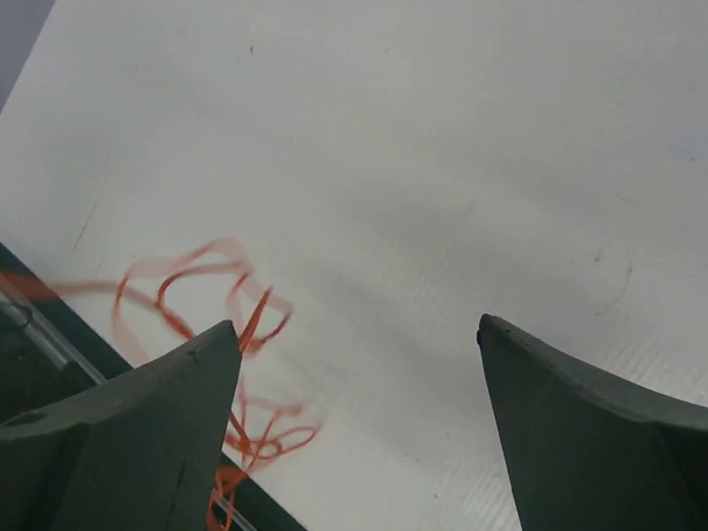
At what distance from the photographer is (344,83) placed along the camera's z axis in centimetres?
33.2

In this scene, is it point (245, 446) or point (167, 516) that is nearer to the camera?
point (167, 516)

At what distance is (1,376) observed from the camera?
1.252ft

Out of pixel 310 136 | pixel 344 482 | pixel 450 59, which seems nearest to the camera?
pixel 344 482

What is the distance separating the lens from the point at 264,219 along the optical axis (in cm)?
33.9

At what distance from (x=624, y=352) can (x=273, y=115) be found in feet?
0.934

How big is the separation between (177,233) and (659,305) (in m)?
0.336

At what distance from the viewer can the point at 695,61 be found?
245 mm

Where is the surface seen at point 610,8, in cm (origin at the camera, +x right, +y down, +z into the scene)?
(15.2, -15.2, 26.7)

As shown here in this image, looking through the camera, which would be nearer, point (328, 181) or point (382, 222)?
point (382, 222)

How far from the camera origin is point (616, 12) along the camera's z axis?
0.872ft

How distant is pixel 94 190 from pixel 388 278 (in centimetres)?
30.1

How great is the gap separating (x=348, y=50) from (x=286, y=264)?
0.163 metres

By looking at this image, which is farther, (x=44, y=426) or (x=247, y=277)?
(x=247, y=277)

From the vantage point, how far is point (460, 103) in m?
0.294

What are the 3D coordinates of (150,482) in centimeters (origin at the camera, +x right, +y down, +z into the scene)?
(-3.9, 4.1, 8.6)

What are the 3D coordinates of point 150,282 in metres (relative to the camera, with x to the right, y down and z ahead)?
(-0.166, 0.014, 0.374)

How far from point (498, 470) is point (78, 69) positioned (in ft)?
1.699

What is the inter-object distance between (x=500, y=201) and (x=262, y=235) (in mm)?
169

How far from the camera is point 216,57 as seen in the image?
1.269 ft

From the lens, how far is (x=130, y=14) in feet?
1.456

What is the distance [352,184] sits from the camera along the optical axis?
0.315m

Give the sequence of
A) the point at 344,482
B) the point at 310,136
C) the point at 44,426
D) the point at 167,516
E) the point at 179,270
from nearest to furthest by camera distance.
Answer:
the point at 44,426
the point at 167,516
the point at 344,482
the point at 310,136
the point at 179,270
